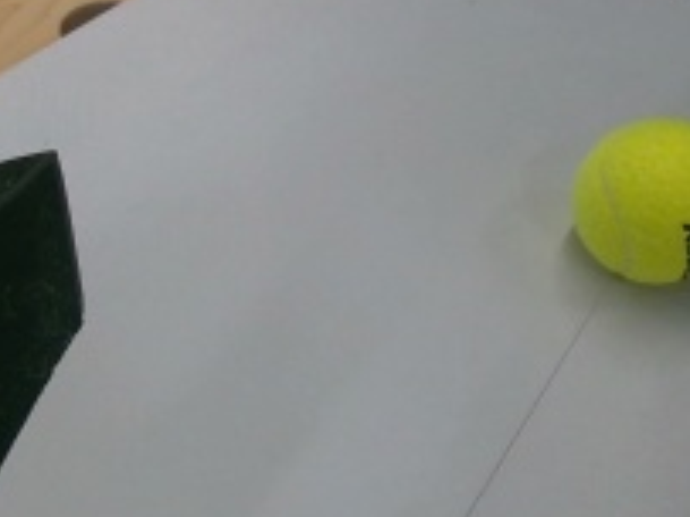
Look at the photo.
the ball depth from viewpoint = 26.9 cm
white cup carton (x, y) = can't see any white cup carton
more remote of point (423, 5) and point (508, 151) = point (423, 5)
